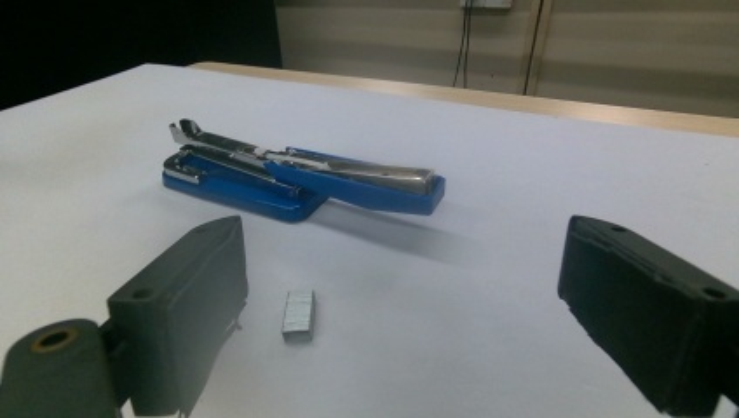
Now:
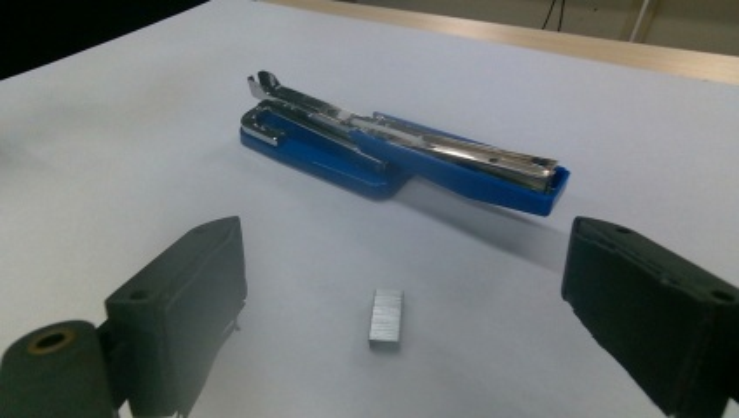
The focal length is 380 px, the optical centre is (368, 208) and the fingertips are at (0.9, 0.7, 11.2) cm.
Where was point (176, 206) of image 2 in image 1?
[96, 244]
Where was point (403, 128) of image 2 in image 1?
[311, 157]
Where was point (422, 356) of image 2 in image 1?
[332, 342]
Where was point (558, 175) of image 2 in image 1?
[435, 181]
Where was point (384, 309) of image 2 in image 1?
[296, 305]
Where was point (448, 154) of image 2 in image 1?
[349, 173]
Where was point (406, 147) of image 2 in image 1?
[314, 171]
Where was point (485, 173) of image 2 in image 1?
[380, 185]
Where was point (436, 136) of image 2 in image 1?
[339, 161]
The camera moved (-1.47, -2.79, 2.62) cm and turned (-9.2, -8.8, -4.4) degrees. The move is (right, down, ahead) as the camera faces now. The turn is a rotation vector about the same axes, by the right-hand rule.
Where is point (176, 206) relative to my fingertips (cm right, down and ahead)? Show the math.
Same point in image 1: (96, 244)
Lens distortion: small
With the camera's turn undone = (96, 244) rotated by (9.2, 8.8, 4.4) degrees = (176, 165)
Disparity in y = 165 - 206 = -41 px
Pixels from centre = 165 - 208 = -43 px
Depth = (focal length * move down - pixels from centre * move ahead) / disparity = (380 * (-2.79) - (-43) * 2.62) / (-41) = (-1060.2 - (-112.66)) / (-41) = -947.54 / (-41) = 23.1 cm
Right of the camera = (x - centre x) * depth / focal length = (176 - 368) * 23.1 / 380 = -11.7 cm
Down from the camera = (y - centre y) * depth / focal length = (206 - 208) * 23.1 / 380 = -0.1 cm
From the fingertips = (right, down, depth) - fingertips = (-11.7, -0.1, 23.1) - (0.9, 0.7, 11.2) = (-12.6, -0.8, 11.9) cm
Between the fingers? no
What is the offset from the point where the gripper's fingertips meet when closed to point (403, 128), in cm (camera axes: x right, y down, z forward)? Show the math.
Same point in image 1: (311, 157)
Lens distortion: small
With the camera's turn undone = (311, 157) rotated by (9.2, 8.8, 4.4) degrees = (375, 92)
Disparity in y = 92 - 128 = -36 px
Pixels from centre = 92 - 208 = -116 px
Depth = (focal length * move down - pixels from centre * move ahead) / disparity = (380 * (-2.79) - (-116) * 2.62) / (-36) = (-1060.2 - (-303.92)) / (-36) = -756.28 / (-36) = 21.0 cm
Right of the camera = (x - centre x) * depth / focal length = (403 - 368) * 21.0 / 380 = 1.9 cm
Down from the camera = (y - centre y) * depth / focal length = (128 - 208) * 21.0 / 380 = -4.4 cm
From the fingertips = (right, down, depth) - fingertips = (1.9, -4.4, 21.0) - (0.9, 0.7, 11.2) = (1.0, -5.1, 9.8) cm
Between the fingers? no
